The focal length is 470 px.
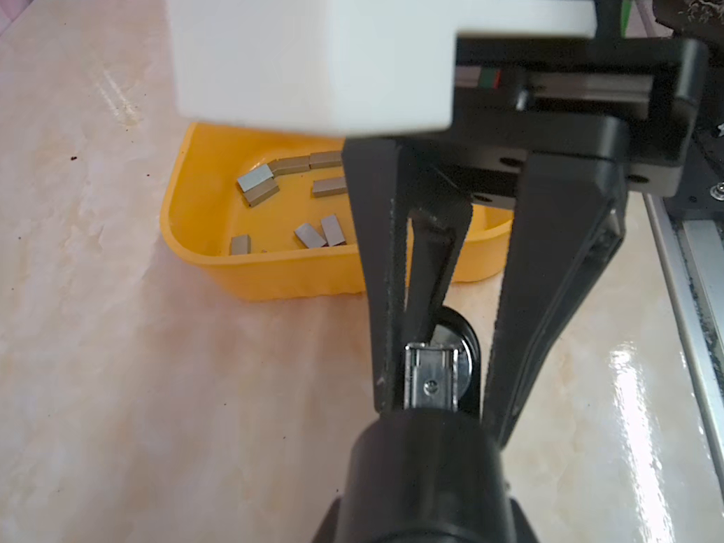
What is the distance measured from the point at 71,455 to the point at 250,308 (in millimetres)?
130

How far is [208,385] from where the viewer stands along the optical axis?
0.32 meters

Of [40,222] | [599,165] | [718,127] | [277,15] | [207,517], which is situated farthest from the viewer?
[40,222]

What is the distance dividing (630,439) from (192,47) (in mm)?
281

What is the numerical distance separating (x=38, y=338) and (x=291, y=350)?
187 millimetres

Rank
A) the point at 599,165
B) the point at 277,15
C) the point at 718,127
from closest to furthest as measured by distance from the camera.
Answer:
the point at 277,15, the point at 599,165, the point at 718,127

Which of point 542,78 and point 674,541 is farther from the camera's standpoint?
point 674,541

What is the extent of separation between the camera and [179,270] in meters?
0.38

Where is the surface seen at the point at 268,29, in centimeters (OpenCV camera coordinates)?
(-1.0, -2.6, 5.5)

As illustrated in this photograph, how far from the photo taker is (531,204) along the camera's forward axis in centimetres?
10.5

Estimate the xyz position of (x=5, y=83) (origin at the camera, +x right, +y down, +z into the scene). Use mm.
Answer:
(-386, -195, 566)

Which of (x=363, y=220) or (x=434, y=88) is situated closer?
(x=434, y=88)

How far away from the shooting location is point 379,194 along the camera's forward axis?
131mm

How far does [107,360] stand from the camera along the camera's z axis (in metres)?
0.35

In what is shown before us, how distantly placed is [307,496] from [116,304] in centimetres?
20.2

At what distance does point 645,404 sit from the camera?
25.8cm

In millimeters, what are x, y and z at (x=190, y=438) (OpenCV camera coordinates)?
(-101, 94, 304)

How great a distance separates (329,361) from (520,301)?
0.21 meters

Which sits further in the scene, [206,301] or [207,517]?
[206,301]

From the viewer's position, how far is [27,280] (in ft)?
1.32

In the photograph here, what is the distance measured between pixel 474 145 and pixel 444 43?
5.2cm

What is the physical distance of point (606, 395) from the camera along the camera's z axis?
0.27 metres

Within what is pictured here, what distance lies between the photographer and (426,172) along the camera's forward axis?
141 mm
